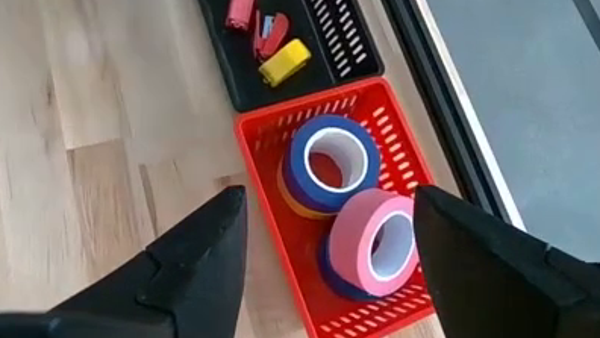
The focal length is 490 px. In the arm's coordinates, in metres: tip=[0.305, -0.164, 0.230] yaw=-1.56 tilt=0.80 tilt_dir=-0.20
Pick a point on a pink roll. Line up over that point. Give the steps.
Pink roll: at (373, 244)
Where the gripper would land: (230, 290)
Offset right in the image ~ 0.082 m
Offset up in the image ~ 0.024 m
Image right, in the arm's axes = (cos(yaw), sin(yaw)) = (cos(-1.56), sin(-1.56)) = (0.011, -1.000)
Image up, in the arm's axes = (-sin(yaw), cos(yaw)) = (1.000, 0.011)
Move = offset right * image right + offset up * image up = 0.082 * (0.011, -1.000) + 0.024 * (1.000, 0.011) = (0.025, -0.082) m
Target = tip + move = (0.305, -0.164) + (0.025, -0.082) = (0.330, -0.246) m
Length of the move = sqrt(0.025**2 + (-0.082)**2) = 0.086 m
Already lined up (within 0.02 m)? 0.086 >= 0.02, so no
